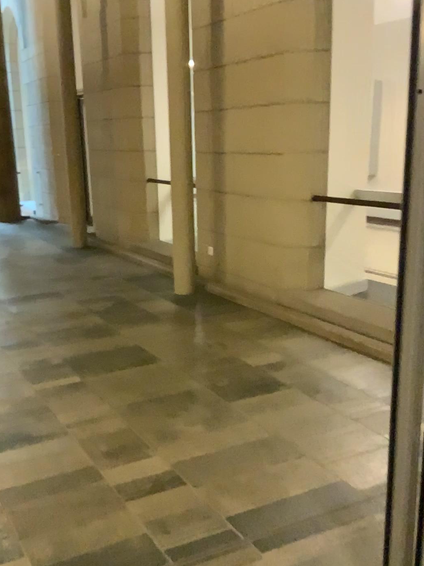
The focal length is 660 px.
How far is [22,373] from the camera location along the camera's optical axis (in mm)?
4160

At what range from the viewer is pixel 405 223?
1742 mm

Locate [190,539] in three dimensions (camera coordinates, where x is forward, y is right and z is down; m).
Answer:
(2.44, -0.08, 0.97)

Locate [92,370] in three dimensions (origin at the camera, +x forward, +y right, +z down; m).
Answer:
(4.17, -0.77, 0.56)

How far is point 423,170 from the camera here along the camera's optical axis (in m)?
1.69

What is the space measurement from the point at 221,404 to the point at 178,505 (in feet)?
3.41

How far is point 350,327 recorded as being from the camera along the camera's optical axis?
476 cm

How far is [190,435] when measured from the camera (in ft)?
10.8

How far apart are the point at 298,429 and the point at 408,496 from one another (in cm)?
145

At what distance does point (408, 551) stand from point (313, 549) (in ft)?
1.54

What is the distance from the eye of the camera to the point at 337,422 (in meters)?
3.43

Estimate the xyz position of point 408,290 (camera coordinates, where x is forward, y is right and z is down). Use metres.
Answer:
(1.78, 0.53, 0.02)

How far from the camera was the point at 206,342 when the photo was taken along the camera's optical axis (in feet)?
15.3

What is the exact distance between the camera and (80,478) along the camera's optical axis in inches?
114

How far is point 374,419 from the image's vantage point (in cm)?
350
